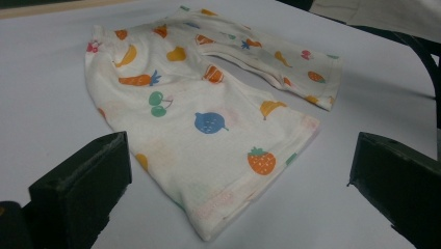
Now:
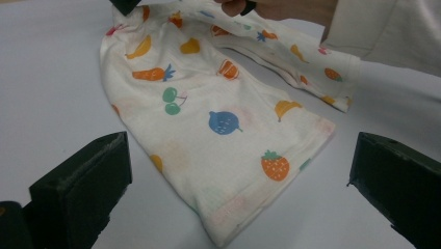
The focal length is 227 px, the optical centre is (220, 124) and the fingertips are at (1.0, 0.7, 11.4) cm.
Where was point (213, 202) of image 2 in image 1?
[200, 196]
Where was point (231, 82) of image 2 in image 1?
[216, 85]
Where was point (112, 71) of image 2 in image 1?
[99, 77]
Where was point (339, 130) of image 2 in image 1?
[324, 126]
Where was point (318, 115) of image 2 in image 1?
[303, 113]
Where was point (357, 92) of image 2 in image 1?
[340, 91]
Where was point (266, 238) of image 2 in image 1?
[254, 230]
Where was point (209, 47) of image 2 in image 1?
[195, 54]
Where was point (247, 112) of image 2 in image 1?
[232, 112]
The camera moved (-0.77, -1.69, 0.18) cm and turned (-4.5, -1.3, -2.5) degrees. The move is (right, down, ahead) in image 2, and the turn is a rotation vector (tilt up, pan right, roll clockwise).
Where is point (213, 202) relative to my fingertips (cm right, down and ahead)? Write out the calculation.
Match in image 1: (200, 196)
Lens distortion: small
Corrected for the turn = (200, 196) rotated by (4.5, 1.3, 2.5) degrees = (203, 176)
Shift in y = 176 - 202 = -26 px
Pixels from centre = 176 - 124 = 52 px
Depth = (focal length * move down - pixels from centre * move ahead) / shift = (227 * (-1.69) - 52 * 0.18) / (-26) = (-383.63 - 9.36) / (-26) = -392.99 / (-26) = 15.1 cm
Right of the camera = (x - centre x) * depth / focal length = (213 - 220) * 15.1 / 227 = -0.5 cm
Down from the camera = (y - centre y) * depth / focal length = (202 - 124) * 15.1 / 227 = 5.2 cm
Offset = (right, down, depth) - fingertips = (-0.5, 5.2, 15.1) - (1.0, 0.7, 11.4) = (-1.5, 4.5, 3.7) cm
If I closed now, would that point be between the fingertips? no
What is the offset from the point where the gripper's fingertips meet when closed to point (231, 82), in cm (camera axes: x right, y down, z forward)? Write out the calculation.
Match in image 1: (216, 85)
Lens distortion: small
Corrected for the turn = (216, 85) rotated by (4.5, 1.3, 2.5) degrees = (223, 66)
Shift in y = 66 - 82 = -16 px
Pixels from centre = 66 - 124 = -58 px
Depth = (focal length * move down - pixels from centre * move ahead) / shift = (227 * (-1.69) - (-58) * 0.18) / (-16) = (-383.63 - (-10.44)) / (-16) = -373.19 / (-16) = 23.3 cm
Right of the camera = (x - centre x) * depth / focal length = (231 - 220) * 23.3 / 227 = 1.1 cm
Down from the camera = (y - centre y) * depth / focal length = (82 - 124) * 23.3 / 227 = -4.3 cm
Offset = (right, down, depth) - fingertips = (1.1, -4.3, 23.3) - (1.0, 0.7, 11.4) = (0.1, -5.0, 11.9) cm
If I closed now, would that point be between the fingertips? no
